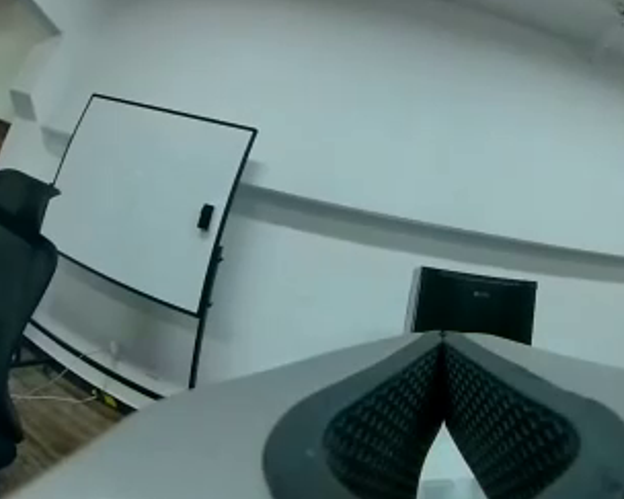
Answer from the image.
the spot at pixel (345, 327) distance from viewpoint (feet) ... 5.3
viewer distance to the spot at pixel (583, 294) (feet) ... 4.4
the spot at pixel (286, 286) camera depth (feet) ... 5.6
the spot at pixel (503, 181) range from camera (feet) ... 4.5
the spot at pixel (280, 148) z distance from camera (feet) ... 5.3
